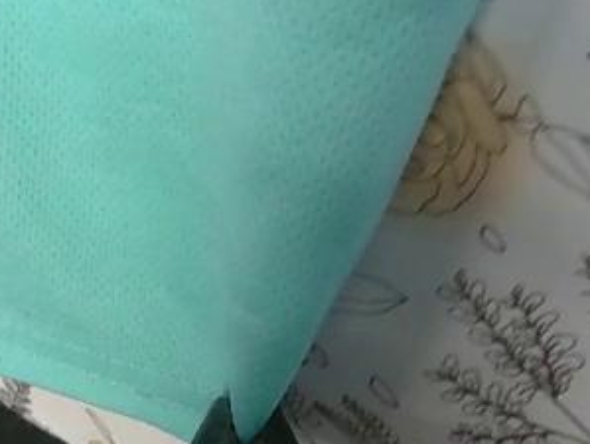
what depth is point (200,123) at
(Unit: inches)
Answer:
Looks like 4.7 in.
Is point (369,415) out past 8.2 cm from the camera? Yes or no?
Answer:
Yes.
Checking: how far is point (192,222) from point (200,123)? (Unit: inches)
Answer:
~0.7 in
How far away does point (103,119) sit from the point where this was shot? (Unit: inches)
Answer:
Roughly 5.1 in from the viewpoint.
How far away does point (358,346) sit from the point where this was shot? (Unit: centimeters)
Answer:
I'd estimate 13.5 cm.
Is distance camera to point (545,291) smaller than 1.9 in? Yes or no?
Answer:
No.
